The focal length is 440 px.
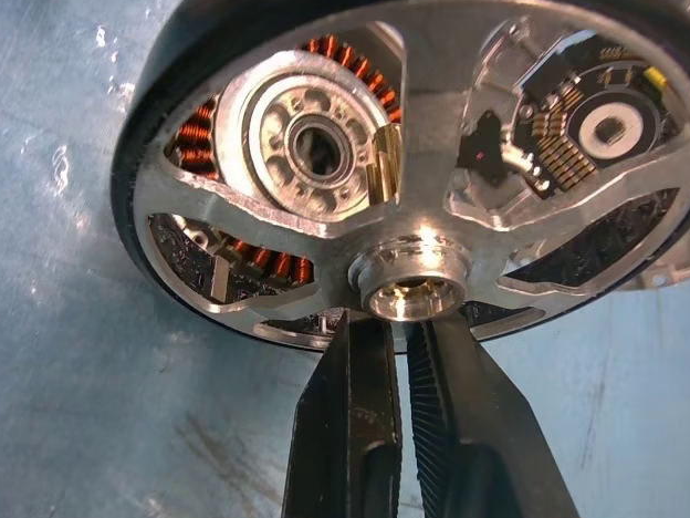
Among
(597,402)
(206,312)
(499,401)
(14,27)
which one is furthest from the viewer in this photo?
(597,402)

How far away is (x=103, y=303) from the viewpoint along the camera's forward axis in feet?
0.40

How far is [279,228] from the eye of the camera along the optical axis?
0.07 meters

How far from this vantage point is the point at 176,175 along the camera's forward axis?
2.47 inches

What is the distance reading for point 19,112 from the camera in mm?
116

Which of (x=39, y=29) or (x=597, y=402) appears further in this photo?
(x=597, y=402)

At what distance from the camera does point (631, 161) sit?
0.07m

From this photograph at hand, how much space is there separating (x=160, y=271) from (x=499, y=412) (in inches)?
2.40

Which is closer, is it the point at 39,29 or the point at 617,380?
the point at 39,29

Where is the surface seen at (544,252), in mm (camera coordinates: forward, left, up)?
(85, -39, 1)

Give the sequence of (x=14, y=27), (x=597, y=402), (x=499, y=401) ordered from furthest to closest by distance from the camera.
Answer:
(x=597, y=402), (x=14, y=27), (x=499, y=401)

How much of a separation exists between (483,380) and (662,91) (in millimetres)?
50

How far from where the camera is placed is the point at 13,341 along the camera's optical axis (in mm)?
111

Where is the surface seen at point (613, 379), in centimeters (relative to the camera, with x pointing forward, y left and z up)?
(26.2, -16.1, -7.2)

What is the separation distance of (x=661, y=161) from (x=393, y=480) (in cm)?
6.0

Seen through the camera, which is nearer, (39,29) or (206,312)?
(206,312)

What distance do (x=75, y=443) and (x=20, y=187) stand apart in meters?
0.07

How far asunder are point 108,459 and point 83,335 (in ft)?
0.11

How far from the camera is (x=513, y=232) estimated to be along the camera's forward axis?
0.07 meters

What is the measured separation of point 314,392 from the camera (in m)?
0.07

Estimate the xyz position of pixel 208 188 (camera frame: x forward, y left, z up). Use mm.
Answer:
(64, 20, 10)

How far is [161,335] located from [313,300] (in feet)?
0.22

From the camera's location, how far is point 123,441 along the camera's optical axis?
0.12 meters
